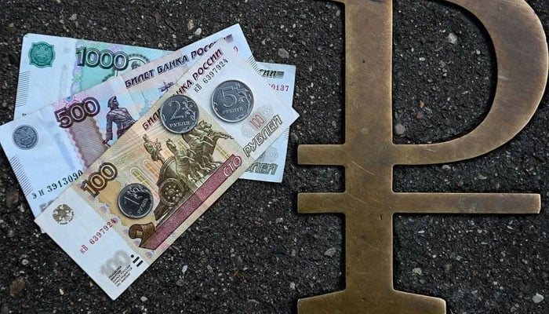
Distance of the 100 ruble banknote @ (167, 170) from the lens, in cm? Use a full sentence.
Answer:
The 100 ruble banknote @ (167, 170) sits 41.9 cm from the camera.
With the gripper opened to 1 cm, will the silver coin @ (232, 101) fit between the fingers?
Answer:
No.
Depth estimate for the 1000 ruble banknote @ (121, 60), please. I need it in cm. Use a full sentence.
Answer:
The range from the camera to the 1000 ruble banknote @ (121, 60) is 41.9 cm.
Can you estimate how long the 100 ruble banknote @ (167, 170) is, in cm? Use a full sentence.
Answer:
The longest measurement of the 100 ruble banknote @ (167, 170) is around 15.1 cm.
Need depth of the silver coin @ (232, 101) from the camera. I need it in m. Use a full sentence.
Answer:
From the lens, the silver coin @ (232, 101) is about 0.423 m away.
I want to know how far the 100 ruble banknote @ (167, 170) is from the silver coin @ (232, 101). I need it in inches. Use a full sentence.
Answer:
The 100 ruble banknote @ (167, 170) and the silver coin @ (232, 101) are 2.2 in apart.
